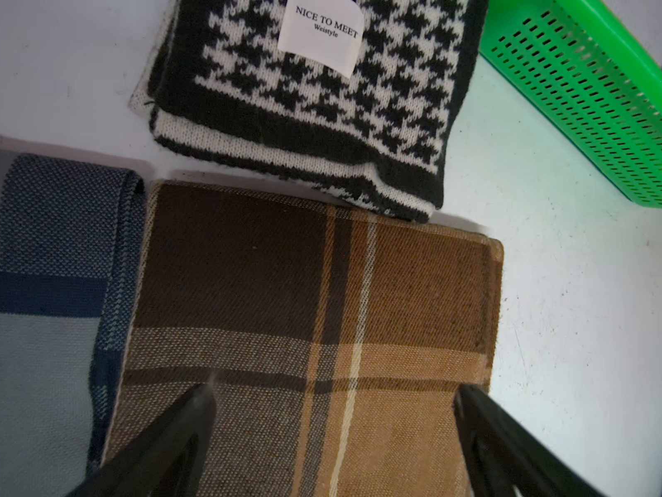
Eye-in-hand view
depth check: point (x=32, y=172) vs point (x=489, y=471), which is farther
Answer:
Point (x=32, y=172)
How far from the camera would you say point (x=72, y=168) is? Spell it out.
Answer:
Sixteen centimetres
what's the real distance point (x=636, y=94) to point (x=341, y=208)
Spell it out.
Answer:
Twenty-three centimetres
Say how far point (x=547, y=475) is from point (x=551, y=396). Spell it out.
Answer:
Thirty-one centimetres
What's the range from the camera to point (x=341, y=208)? Spell it out.
Answer:
Twenty centimetres
If I'm looking through this camera, how far away is point (x=547, y=475)? Spell it out.
Answer:
Six centimetres
